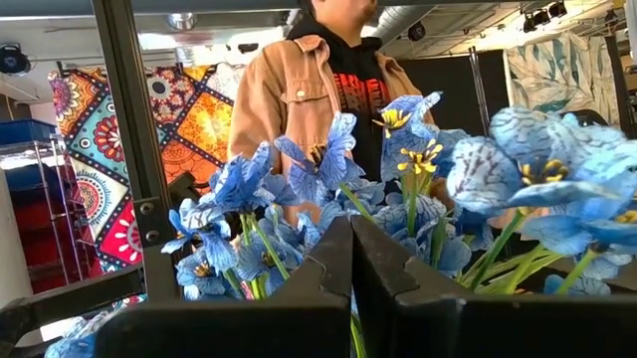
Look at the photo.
Question: Q: distance between the point at (81, 249) and the point at (179, 162) in feet?
Answer: 5 feet

Question: Give the 3D distance separating the point at (20, 157) and the point at (201, 79). Answer in feet.
Answer: 6 feet

Question: Can you tell me whether the point at (23, 85) or the point at (20, 157) is closer to the camera?
Answer: The point at (20, 157)

Question: Find the distance between the point at (23, 85) and the point at (432, 78). Answer in feet.
Answer: 13 feet

Question: how far away is the point at (432, 78) from the camera in this shot
Answer in feet.
Answer: 8 feet

